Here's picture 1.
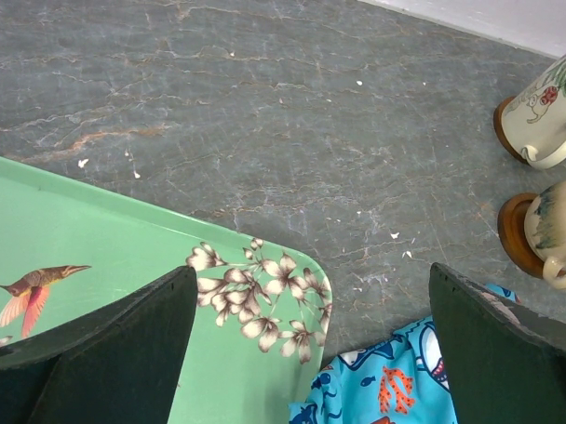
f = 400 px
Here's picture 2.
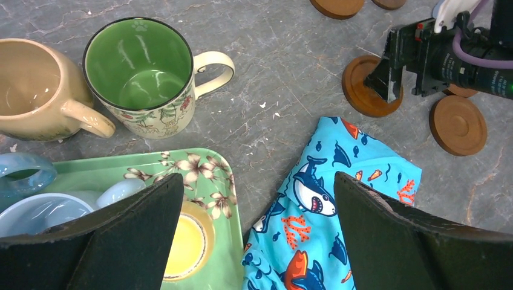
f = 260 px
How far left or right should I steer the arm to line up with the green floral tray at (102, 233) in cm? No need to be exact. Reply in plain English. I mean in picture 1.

Roughly 18 cm to the left for the green floral tray at (102, 233).

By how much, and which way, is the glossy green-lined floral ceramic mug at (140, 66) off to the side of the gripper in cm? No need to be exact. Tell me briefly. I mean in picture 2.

15 cm to the left or so.

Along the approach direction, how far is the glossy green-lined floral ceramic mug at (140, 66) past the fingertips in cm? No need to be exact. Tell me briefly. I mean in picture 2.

About 20 cm along the axis.

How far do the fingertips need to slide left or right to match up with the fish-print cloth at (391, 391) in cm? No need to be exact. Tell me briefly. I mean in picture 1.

7 cm to the right, approximately.

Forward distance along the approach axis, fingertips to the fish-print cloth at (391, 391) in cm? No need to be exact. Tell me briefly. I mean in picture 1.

3 cm forward.

